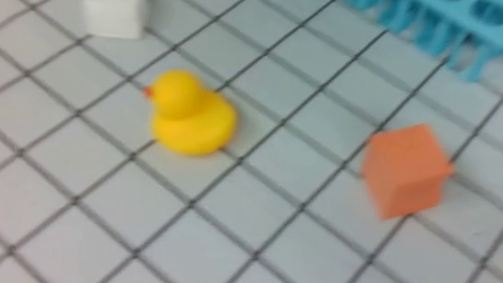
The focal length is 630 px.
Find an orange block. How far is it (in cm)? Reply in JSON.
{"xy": [407, 166], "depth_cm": 34.1}
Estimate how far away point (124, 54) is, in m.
0.424
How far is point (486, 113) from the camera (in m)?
0.422
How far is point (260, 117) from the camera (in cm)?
40.2
